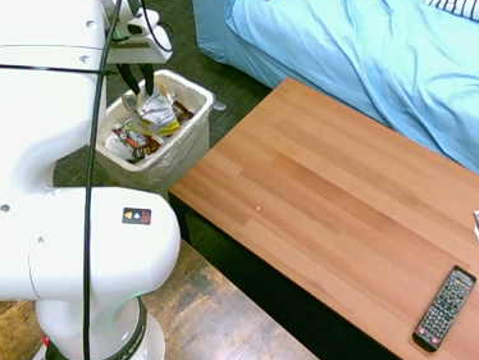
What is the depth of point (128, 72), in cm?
115.7
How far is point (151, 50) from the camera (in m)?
1.084
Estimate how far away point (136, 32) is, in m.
1.047
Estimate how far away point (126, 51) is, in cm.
111.0
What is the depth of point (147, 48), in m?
1.083
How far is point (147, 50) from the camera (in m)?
1.087
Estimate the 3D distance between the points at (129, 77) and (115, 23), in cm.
23.2
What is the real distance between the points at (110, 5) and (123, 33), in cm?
13.2
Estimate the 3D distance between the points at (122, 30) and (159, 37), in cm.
7.8
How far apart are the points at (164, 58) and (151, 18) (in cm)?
8.9
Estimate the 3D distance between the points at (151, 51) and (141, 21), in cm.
7.3
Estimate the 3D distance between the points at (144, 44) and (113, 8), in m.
0.164
